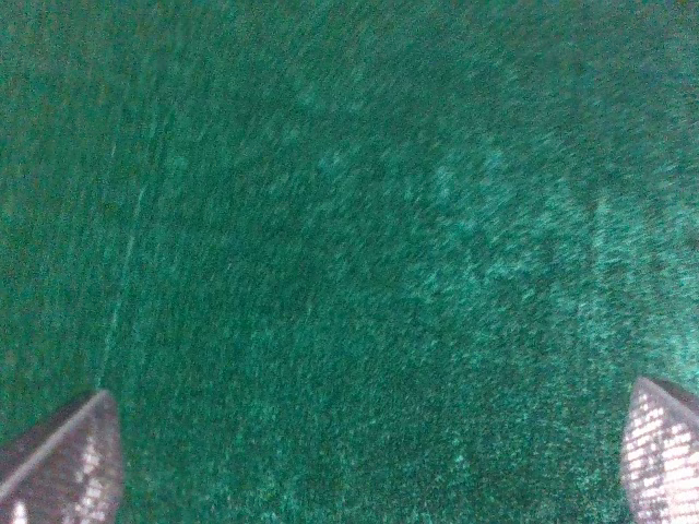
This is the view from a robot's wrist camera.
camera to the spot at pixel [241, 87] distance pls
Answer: Estimated at 402 mm.
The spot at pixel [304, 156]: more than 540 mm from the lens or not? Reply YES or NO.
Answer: NO
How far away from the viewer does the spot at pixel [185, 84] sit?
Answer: 398 mm from the camera.
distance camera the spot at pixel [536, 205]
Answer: Around 425 mm.
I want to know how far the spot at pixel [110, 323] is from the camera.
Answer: 379 mm from the camera.
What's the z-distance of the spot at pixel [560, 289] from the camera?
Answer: Roughly 422 mm.
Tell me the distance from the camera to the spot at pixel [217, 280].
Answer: Roughly 390 mm from the viewpoint.
